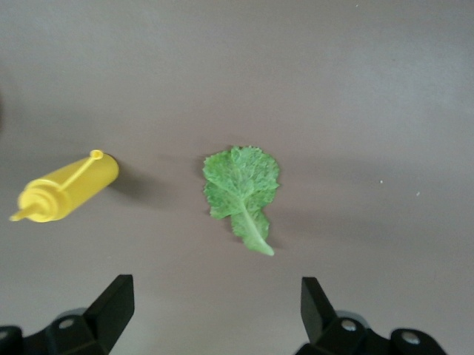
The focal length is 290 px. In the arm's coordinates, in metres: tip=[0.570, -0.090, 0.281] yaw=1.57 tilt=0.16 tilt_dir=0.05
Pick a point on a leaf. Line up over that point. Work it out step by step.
Leaf: at (241, 175)
Where the gripper would land: (227, 170)
Error right in the image ≈ 0.020 m
Error up in the image ≈ -0.008 m
Image right, in the arm's axes = (cos(yaw), sin(yaw)) = (cos(1.57), sin(1.57)) = (0.001, 1.000)
Image up, in the arm's axes = (-sin(yaw), cos(yaw)) = (-1.000, 0.001)
Move = error right × image right + error up × image up = 0.020 × (0.001, 1.000) + (-0.008) × (-1.000, 0.001) = (0.008, 0.020) m
Target = tip + move = (0.570, -0.090) + (0.008, 0.020) = (0.578, -0.070) m
Length of the move = √(0.008² + 0.020²) = 0.022 m
Lined up before moving (within 0.02 m)? 0.022 ≥ 0.02, so no
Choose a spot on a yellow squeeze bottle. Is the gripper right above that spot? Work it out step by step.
Yellow squeeze bottle: at (52, 196)
Where the gripper would land: (227, 170)
Error right in the image ≈ -0.174 m
Error up in the image ≈ 0.010 m (measured parallel to the ground, though from here the point appears below the landing spot)
Image right, in the arm's axes = (cos(yaw), sin(yaw)) = (cos(1.57), sin(1.57)) = (0.001, 1.000)
Image up, in the arm's axes = (-sin(yaw), cos(yaw)) = (-1.000, 0.001)
Move = error right × image right + error up × image up = -0.174 × (0.001, 1.000) + 0.010 × (-1.000, 0.001) = (-0.010, -0.174) m
Target = tip + move = (0.570, -0.090) + (-0.010, -0.174) = (0.560, -0.264) m
Length of the move = √((-0.010)² + (-0.174)²) = 0.174 m
Lined up (within 0.02 m)? 0.174 ≥ 0.02, so no
